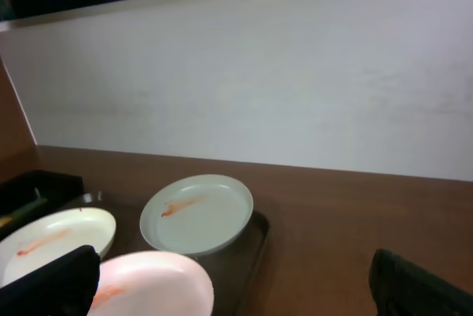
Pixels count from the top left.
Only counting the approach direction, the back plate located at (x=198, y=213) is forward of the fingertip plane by 33.7 cm.
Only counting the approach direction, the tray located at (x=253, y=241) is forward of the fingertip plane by 26.8 cm.
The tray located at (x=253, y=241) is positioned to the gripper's right.
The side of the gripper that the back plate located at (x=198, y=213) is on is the left.
